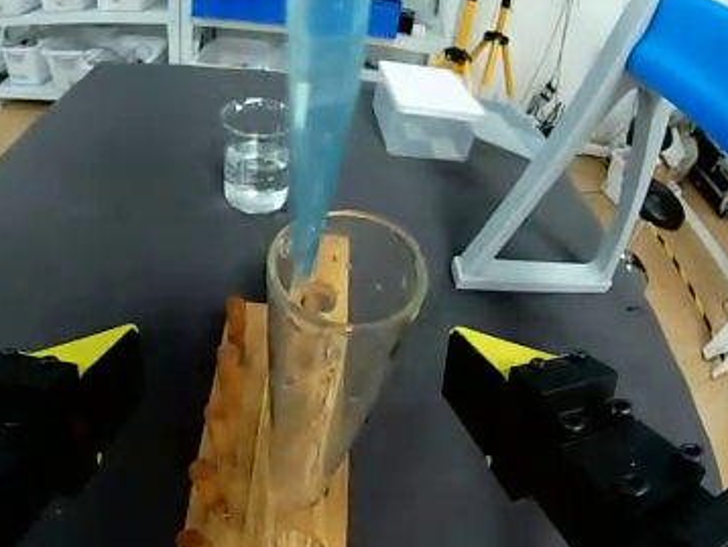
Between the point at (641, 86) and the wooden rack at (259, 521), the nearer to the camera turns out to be the wooden rack at (259, 521).
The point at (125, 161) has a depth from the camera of three hundred seventy-four millimetres.
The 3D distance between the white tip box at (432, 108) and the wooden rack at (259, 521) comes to four hundred two millimetres.
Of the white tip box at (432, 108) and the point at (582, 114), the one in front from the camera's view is the point at (582, 114).
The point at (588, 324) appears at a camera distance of three hundred thirty-eight millimetres.
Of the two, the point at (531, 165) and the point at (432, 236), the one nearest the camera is the point at (531, 165).
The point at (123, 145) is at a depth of three hundred ninety-two millimetres.
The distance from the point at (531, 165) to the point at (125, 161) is three hundred seventy-four millimetres.
